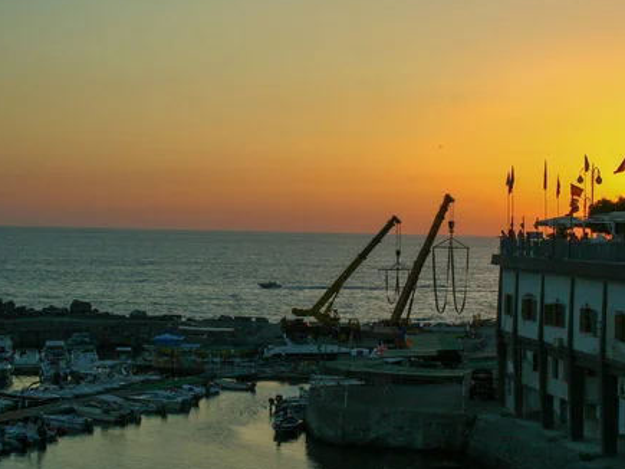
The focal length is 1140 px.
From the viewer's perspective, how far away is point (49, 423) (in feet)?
176

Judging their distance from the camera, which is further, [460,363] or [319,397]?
[460,363]

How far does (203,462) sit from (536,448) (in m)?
15.1

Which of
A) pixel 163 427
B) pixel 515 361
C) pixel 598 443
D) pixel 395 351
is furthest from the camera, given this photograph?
pixel 395 351

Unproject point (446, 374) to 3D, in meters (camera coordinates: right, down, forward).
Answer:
(6.19, 6.50, 52.59)

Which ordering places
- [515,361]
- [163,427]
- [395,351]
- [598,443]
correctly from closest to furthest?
[598,443] → [515,361] → [163,427] → [395,351]

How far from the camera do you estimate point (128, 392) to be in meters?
64.3

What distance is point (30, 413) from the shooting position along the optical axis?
186ft

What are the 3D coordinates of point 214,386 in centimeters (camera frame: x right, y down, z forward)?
(-574, 892, 6724)

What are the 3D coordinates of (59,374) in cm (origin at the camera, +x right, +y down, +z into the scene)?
(-1562, 866, 7098)

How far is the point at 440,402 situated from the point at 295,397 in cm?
1359

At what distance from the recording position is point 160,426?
56.9 m

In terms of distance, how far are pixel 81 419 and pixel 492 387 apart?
19.9 metres

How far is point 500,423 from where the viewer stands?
43347mm

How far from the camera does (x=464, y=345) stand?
66899 millimetres

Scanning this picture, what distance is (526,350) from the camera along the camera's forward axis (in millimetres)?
44642

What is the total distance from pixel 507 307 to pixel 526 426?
6283 millimetres

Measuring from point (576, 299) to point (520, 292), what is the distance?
18.8 ft

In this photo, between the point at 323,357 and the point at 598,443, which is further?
the point at 323,357

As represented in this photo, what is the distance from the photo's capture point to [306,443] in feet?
165

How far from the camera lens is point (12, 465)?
47053mm

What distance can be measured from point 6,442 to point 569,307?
25060mm
